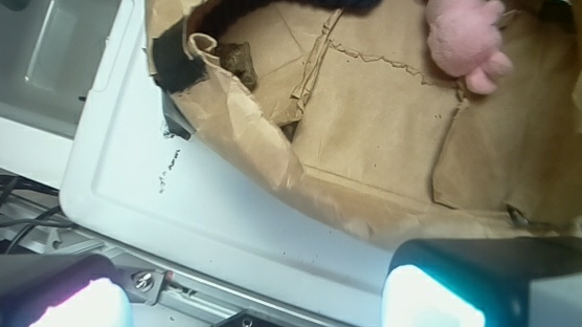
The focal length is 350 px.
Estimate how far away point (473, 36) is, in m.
0.207
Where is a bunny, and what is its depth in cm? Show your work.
Location: (462, 34)
Edge pixels: (428, 31), (501, 17)
Size in the image = sqrt((501 - 428)^2 + (31 - 17)^2) = 74 px
Physical size ≈ 4.4 cm
Depth = focal length * physical size / size in the image = 350 * 4.4 / 74 = 20.8 cm
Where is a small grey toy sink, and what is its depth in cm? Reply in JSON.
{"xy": [39, 42], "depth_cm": 34.2}
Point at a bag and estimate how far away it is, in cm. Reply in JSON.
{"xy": [228, 123], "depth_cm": 13.9}
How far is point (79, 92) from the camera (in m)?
0.335
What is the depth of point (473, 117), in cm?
23.7
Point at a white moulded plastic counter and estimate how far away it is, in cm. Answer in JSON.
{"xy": [132, 179], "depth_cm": 27.3}
